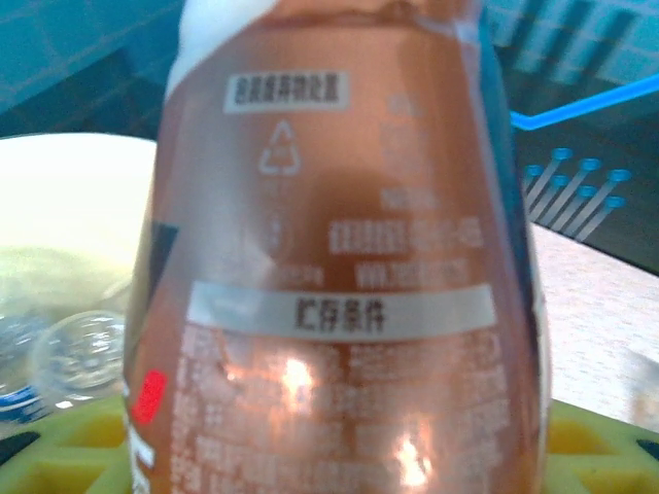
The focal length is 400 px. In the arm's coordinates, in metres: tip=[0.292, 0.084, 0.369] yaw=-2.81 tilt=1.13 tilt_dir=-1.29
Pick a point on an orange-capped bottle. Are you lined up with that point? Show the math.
Orange-capped bottle: pixel (335, 337)
Going straight down, the gripper lands at: (334, 393)
Error right in the image ~ -0.005 m
Error up in the image ~ -0.009 m, ignoring height (the point only appears above the landing spot because of the viewpoint)
Image right, in the arm's axes = (cos(yaw), sin(yaw)) = (cos(-2.81), sin(-2.81)) = (-0.946, -0.326)
Image up, in the arm's axes = (-sin(yaw), cos(yaw)) = (0.326, -0.946)
Move = error right * image right + error up * image up = -0.005 * (-0.946, -0.326) + (-0.009) * (0.326, -0.946) = (0.002, 0.010) m
New position = tip + move = (0.292, 0.084) + (0.002, 0.010) = (0.294, 0.094) m
Distance to move = sqrt(0.002**2 + 0.010**2) = 0.010 m
Lined up (within 0.02 m)? 0.010 < 0.02, so yes
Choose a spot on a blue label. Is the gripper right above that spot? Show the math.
Blue label: pixel (22, 407)
Going straight down, the gripper lands at: (334, 393)
Error right in the image ~ -0.194 m
Error up in the image ~ 0.046 m, ignoring height (the point only appears below the landing spot because of the viewpoint)
Image right, in the arm's axes = (cos(yaw), sin(yaw)) = (cos(-2.81), sin(-2.81)) = (-0.946, -0.326)
Image up, in the arm's axes = (-sin(yaw), cos(yaw)) = (0.326, -0.946)
Move = error right * image right + error up * image up = -0.194 * (-0.946, -0.326) + 0.046 * (0.326, -0.946) = (0.199, 0.020) m
New position = tip + move = (0.292, 0.084) + (0.199, 0.020) = (0.491, 0.104) m
Distance to move = sqrt(0.199**2 + 0.020**2) = 0.200 m
Lined up (within 0.02 m)? 0.200 >= 0.02, so no
